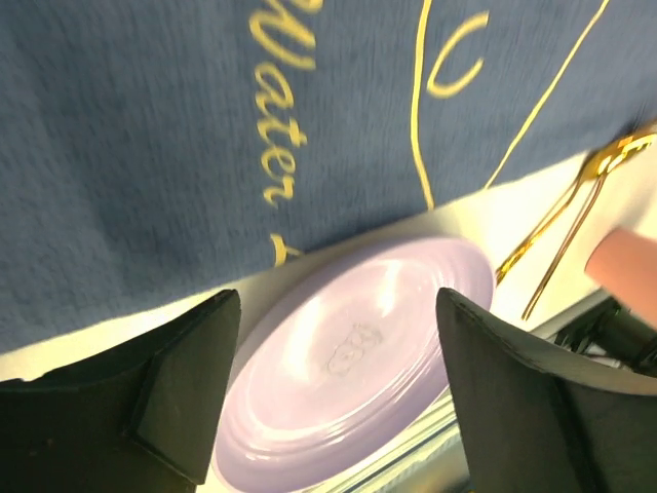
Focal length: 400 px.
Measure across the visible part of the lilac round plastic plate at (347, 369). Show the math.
Real size ≈ 19.7 cm
Edges: (220, 472), (476, 247)
Size in pixels = sqrt((476 - 220)^2 + (472 - 247)^2) = 341 px
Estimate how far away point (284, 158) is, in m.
0.15
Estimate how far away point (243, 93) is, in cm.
13.2
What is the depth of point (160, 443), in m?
0.08
